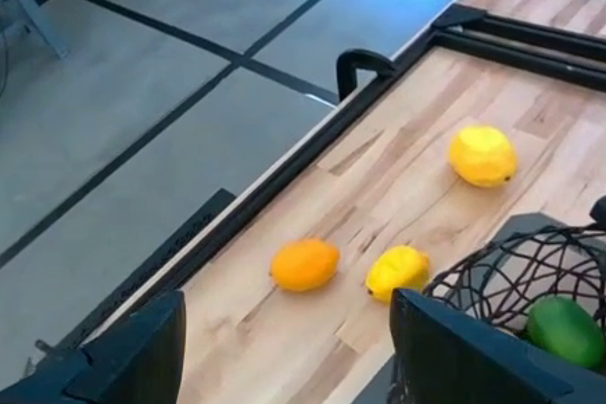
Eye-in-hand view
Q1. In the camera's image, would moving the green lime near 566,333 straight to the right head it toward the orange-yellow fruit near 307,257?
A1. no

Q2. Using the usual image convention with the origin at the top-left corner, which has a greater row index: the orange-yellow fruit near 307,257 or the green lime?
A2. the green lime

Q3. When handing tools across in bottom-to-top image order, which of the green lime or the orange-yellow fruit near 307,257 passes over last?
A3. the orange-yellow fruit

Q4. Turning the picture a quarter turn clockwise, is the green lime then above or below the orange-yellow fruit near 307,257?
A4. below

